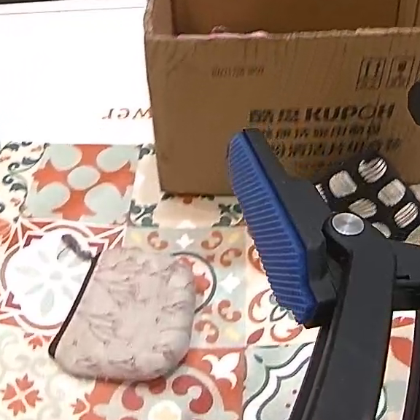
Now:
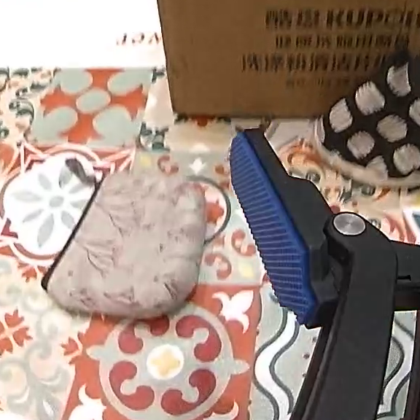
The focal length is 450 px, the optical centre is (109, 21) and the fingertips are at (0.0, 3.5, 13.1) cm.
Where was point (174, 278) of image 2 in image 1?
[170, 347]
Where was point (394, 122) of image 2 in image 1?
[365, 204]
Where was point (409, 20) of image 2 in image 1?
[381, 111]
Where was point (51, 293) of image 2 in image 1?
[58, 360]
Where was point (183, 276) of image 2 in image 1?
[178, 344]
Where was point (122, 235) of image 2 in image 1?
[120, 307]
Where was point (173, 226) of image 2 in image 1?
[167, 302]
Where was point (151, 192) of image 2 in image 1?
[144, 269]
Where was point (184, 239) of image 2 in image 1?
[177, 313]
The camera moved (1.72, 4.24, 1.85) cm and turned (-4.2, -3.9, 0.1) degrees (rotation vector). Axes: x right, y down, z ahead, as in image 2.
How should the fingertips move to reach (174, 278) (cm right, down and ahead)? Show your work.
Same point in image 1: (170, 347)
Lens distortion: too large to triangulate
Depth by eye ≈ 20.0 cm
Right of the camera ≈ 3.3 cm
Down from the camera ≈ 13.1 cm
From the fingertips = (right, down, depth) − fingertips = (3.3, 13.1, 20.0) − (0.0, 3.5, 13.1) = (3.3, 9.6, 6.9) cm
Between the fingers? no
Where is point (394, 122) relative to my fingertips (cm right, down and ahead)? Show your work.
Same point in image 1: (365, 204)
Lens distortion: too large to triangulate
Depth by eye ≈ 21.8 cm
Right of the camera ≈ 16.6 cm
Down from the camera ≈ 5.9 cm
From the fingertips = (right, down, depth) − fingertips = (16.6, 5.9, 21.8) − (0.0, 3.5, 13.1) = (16.6, 2.4, 8.7) cm
Between the fingers? no
